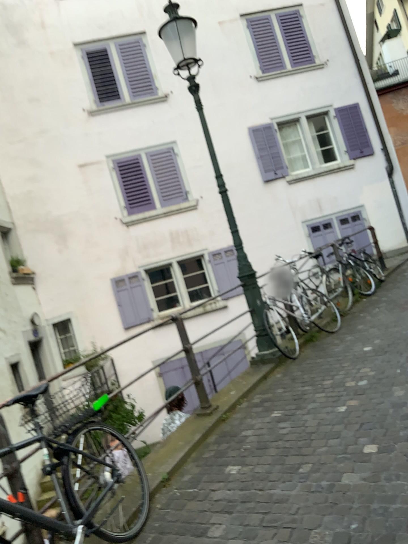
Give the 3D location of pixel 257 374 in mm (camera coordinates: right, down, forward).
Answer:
(568, 1123, 4945)

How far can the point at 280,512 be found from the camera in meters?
2.44

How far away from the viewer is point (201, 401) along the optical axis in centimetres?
424

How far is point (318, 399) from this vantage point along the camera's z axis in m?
3.77

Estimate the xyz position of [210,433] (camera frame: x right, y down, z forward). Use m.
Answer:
(0.05, 1.33, 3.72)

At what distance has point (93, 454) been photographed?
2693 mm

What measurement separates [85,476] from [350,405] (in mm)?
1998

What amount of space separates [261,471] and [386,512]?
865mm

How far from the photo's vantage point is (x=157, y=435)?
392 cm

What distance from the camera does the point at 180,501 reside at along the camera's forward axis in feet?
9.32

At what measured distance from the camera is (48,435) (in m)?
2.48

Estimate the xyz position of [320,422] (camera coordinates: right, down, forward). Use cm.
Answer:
(85, 111, 332)

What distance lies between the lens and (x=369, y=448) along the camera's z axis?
280cm

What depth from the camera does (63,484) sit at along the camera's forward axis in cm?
236
